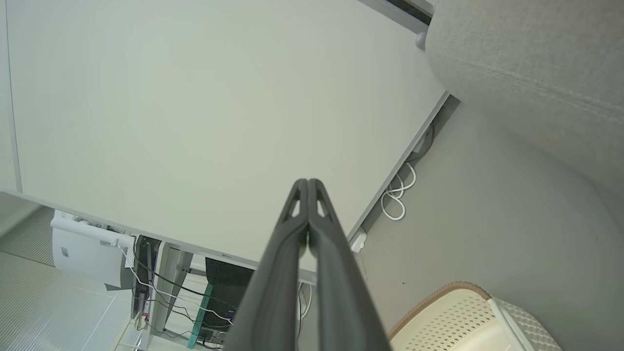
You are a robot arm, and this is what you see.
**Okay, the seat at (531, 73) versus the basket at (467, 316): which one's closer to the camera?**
Pretty sure it's the seat.

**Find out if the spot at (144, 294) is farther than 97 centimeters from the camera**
Yes

